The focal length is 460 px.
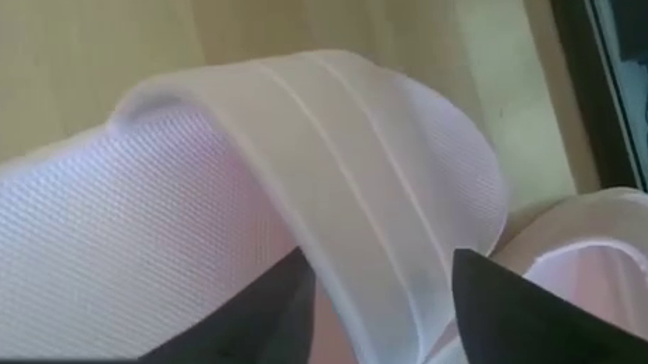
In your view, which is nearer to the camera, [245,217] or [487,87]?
[245,217]

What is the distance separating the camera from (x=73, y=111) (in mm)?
139

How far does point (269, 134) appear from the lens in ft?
0.37

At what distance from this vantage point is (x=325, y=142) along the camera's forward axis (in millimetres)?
124

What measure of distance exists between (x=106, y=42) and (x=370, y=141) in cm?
8.8

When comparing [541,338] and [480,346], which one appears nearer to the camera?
[541,338]

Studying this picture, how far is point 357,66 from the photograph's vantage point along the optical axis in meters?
0.15

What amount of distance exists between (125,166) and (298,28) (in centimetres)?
9.7

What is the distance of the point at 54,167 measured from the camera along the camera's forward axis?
115 mm

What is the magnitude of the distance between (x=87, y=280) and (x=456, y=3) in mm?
219

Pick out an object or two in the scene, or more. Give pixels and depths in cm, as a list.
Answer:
- pink strap [354, 277]: 10.9 cm

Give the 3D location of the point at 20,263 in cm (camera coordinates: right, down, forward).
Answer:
(-7.4, 2.0, 11.2)

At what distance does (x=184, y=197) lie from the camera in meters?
0.13

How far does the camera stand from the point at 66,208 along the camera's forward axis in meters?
0.12

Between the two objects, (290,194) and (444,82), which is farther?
(444,82)

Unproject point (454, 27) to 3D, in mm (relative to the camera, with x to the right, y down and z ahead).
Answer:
(69, -81, 242)

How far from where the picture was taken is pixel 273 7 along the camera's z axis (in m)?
0.18

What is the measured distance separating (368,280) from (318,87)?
5.8 cm
